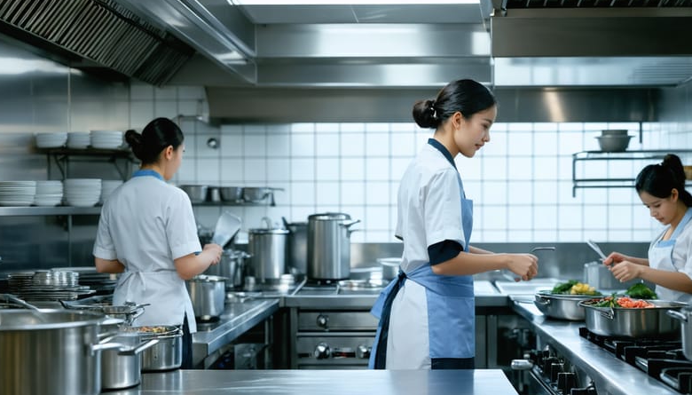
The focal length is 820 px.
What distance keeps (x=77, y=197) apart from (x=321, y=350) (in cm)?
132

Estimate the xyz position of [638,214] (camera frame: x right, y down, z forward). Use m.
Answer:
(1.67, 0.10, 4.69)

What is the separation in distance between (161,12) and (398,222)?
1104 mm

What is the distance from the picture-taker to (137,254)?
2923mm

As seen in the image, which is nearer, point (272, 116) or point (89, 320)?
point (89, 320)

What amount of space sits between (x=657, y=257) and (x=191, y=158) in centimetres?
264

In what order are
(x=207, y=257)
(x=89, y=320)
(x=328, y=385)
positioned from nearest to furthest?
(x=89, y=320) < (x=328, y=385) < (x=207, y=257)

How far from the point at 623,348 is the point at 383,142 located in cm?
267

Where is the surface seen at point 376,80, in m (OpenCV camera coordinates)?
(0.17, -0.64, 4.46)

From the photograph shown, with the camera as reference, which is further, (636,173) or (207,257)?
(636,173)

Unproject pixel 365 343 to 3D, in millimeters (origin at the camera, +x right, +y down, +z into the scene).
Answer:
(97, 709, 4000)

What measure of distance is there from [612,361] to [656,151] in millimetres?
2233

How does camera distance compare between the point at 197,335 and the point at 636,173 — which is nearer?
the point at 197,335

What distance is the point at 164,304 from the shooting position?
2.92 m

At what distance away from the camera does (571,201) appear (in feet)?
15.5

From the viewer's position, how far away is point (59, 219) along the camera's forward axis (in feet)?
13.1

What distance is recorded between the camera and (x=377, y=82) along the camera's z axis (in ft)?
14.6

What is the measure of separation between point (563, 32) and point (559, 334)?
43.3 inches

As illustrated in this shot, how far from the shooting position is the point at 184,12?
117 inches

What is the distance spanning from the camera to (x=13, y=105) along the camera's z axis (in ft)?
11.6

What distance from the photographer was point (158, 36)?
3.99m

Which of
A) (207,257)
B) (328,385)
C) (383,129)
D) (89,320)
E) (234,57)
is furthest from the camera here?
(383,129)

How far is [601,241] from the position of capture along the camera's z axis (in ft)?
15.4
